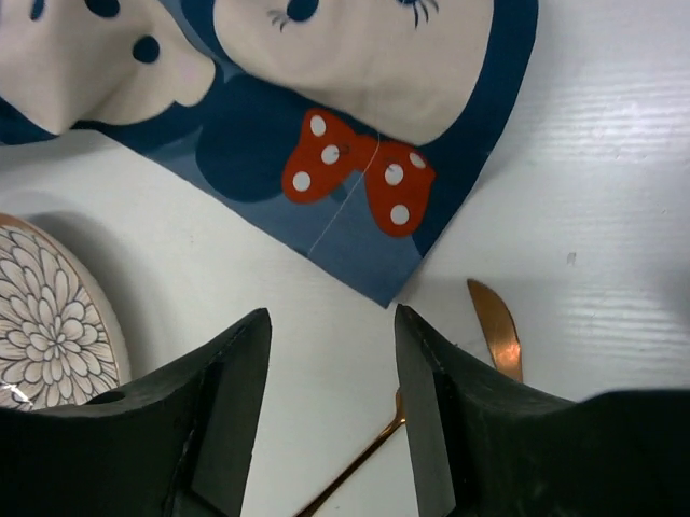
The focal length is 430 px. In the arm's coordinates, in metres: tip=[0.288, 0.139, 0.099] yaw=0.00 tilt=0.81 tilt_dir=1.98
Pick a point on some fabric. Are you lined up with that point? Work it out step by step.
Fabric: at (341, 121)
Spot straight below the gripper: (392, 279)
Error right in the picture ≈ -0.024 m
Error up in the picture ≈ 0.078 m
Picture right, in the arm's axes = (cos(yaw), sin(yaw)) = (cos(0.00), sin(0.00)) = (1.000, 0.000)
Picture up, in the arm's axes = (-sin(yaw), cos(yaw)) = (0.000, 1.000)
Move = error right * picture right + error up * picture up = -0.024 * (1.000, 0.000) + 0.078 * (0.000, 1.000) = (-0.024, 0.078) m
Goal = tip + move = (0.288, 0.139) + (-0.024, 0.078) = (0.264, 0.217) m
Distance to move = sqrt((-0.024)^2 + 0.078^2) = 0.082 m
Lined up (within 0.02 m)? 0.082 >= 0.02, so no
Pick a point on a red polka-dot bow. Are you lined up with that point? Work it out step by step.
Red polka-dot bow: at (329, 151)
Spot straight below the gripper: (392, 279)
Error right in the picture ≈ -0.031 m
Error up in the picture ≈ 0.064 m
Picture right, in the arm's axes = (cos(yaw), sin(yaw)) = (cos(0.00), sin(0.00)) = (1.000, 0.000)
Picture up, in the arm's axes = (-sin(yaw), cos(yaw)) = (0.000, 1.000)
Move = error right * picture right + error up * picture up = -0.031 * (1.000, 0.000) + 0.064 * (0.000, 1.000) = (-0.031, 0.064) m
Goal = tip + move = (0.288, 0.139) + (-0.031, 0.064) = (0.257, 0.203) m
Distance to move = sqrt((-0.031)^2 + 0.064^2) = 0.071 m
Lined up (within 0.02 m)? 0.071 >= 0.02, so no
